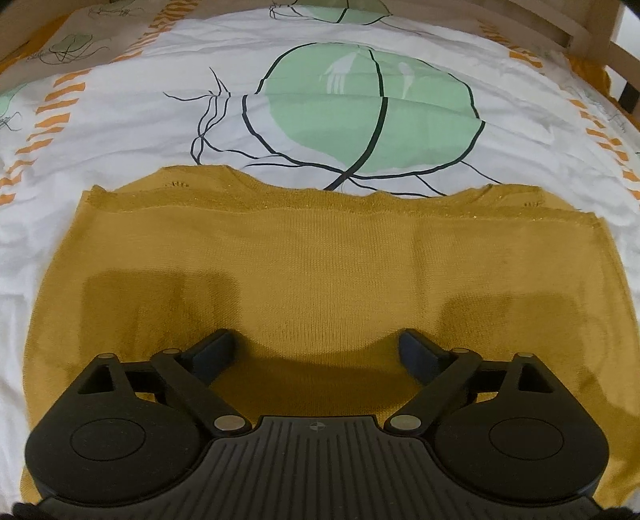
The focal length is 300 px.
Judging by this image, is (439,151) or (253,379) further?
(439,151)

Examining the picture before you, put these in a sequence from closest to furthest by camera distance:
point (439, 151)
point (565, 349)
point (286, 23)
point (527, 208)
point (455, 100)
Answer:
point (565, 349) < point (527, 208) < point (439, 151) < point (455, 100) < point (286, 23)

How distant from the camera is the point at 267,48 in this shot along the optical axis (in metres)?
0.276

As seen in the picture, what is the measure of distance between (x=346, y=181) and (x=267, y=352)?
0.126 m

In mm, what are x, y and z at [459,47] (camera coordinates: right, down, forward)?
(238, -364, 350)

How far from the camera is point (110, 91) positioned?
265 millimetres

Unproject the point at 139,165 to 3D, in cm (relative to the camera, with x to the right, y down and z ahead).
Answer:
(-14.2, -8.2, 19.9)

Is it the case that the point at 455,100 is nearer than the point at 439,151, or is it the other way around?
the point at 439,151

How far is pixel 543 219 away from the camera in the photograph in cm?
16.9

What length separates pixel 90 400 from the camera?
0.057 metres

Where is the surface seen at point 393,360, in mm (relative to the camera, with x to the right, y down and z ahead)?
(35, 43, 129)

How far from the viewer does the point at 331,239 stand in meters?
0.158

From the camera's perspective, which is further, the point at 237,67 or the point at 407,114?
the point at 237,67

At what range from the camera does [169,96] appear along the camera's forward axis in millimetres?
263

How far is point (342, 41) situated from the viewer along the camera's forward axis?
1.119 ft

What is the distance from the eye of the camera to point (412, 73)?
262mm

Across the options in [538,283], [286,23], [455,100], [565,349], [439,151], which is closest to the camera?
[565,349]

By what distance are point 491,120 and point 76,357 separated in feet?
1.260

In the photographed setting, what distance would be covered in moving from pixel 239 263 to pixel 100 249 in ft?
0.318

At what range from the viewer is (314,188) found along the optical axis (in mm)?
193

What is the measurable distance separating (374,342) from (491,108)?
287mm

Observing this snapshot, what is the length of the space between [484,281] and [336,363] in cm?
9.1

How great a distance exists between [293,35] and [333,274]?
1.429ft
